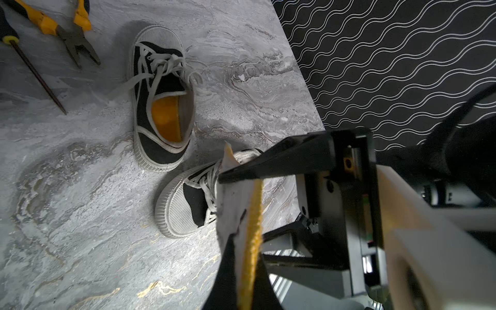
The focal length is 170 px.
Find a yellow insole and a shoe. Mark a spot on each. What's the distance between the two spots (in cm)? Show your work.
Yellow insole: at (166, 106), depth: about 29.1 cm
Shoe: at (185, 208), depth: about 28.2 cm
Offset in the image plane: about 16.1 cm
Depth offset = 29.1 - 28.2 = 0.9 cm
Distance = sqrt(offset in the image plane^2 + depth offset^2) = sqrt(16.1^2 + 0.9^2) = 16.1 cm
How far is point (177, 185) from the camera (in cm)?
28.4
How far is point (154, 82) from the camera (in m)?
0.240
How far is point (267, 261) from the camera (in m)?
0.139
